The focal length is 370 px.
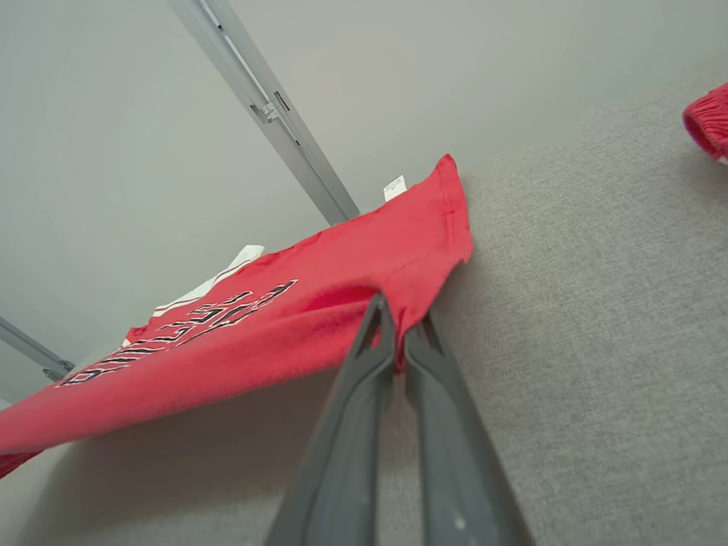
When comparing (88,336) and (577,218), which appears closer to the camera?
(577,218)

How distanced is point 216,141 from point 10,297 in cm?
78.7

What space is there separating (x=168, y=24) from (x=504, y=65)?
52.9cm

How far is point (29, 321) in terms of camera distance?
1056mm

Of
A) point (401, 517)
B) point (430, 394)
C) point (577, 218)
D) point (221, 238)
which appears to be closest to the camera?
point (430, 394)

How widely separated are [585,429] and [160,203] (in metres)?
0.845

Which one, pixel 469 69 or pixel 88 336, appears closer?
pixel 469 69

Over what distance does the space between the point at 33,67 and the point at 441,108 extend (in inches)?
27.39

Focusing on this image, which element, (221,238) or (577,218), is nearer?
(577,218)

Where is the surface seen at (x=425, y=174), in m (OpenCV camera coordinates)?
(0.115, -0.185, 0.697)

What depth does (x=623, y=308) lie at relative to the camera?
0.172 metres

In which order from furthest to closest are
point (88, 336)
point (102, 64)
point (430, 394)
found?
point (88, 336), point (102, 64), point (430, 394)

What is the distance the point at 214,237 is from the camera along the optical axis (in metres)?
0.831

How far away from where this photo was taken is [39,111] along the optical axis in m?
0.686

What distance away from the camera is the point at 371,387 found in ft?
0.238

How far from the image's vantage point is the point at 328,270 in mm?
311

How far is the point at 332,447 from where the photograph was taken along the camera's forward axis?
62 millimetres

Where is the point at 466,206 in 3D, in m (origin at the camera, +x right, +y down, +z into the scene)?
(0.088, -0.056, 0.313)

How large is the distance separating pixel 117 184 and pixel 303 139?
15.78 inches

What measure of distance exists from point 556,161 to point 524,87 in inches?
14.70

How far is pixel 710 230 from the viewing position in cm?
17.6

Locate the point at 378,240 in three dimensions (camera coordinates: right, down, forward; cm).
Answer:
(1.2, -2.7, 31.2)

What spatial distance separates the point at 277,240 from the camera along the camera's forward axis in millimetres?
818
